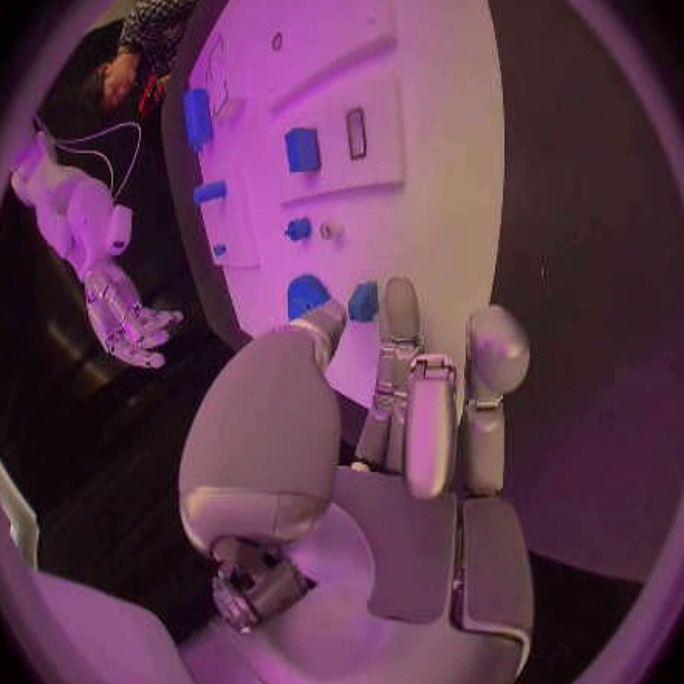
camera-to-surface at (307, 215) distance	0.162m
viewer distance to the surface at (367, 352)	0.183m
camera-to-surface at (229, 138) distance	0.183m
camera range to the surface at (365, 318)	0.140m
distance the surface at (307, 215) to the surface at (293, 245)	0.034m
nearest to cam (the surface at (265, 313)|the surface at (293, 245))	The surface at (293, 245)
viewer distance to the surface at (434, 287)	0.120m
